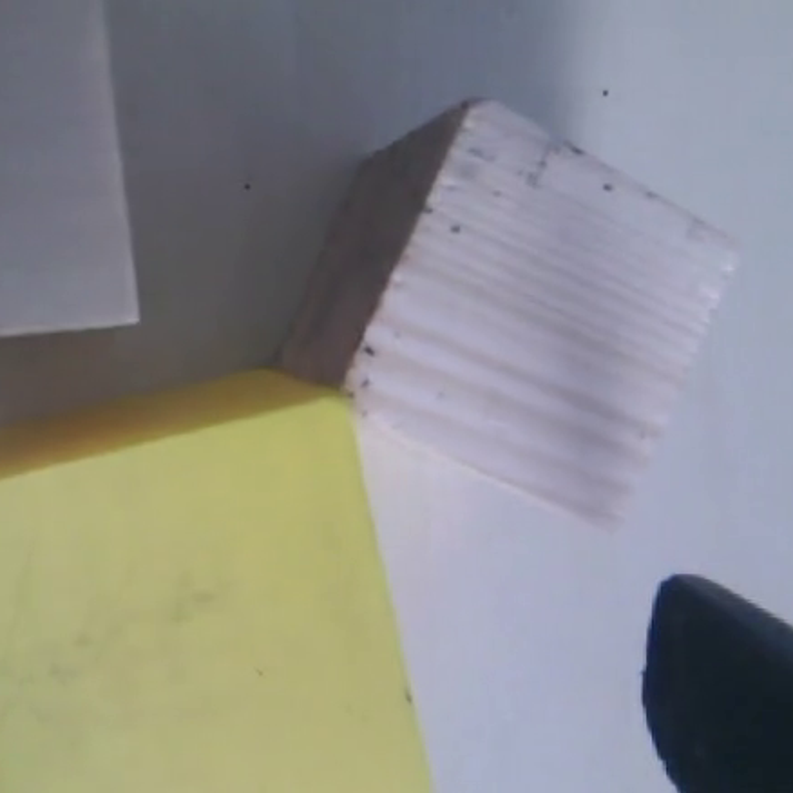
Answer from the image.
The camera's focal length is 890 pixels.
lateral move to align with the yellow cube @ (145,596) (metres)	left by 0.019
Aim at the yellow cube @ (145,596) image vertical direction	up
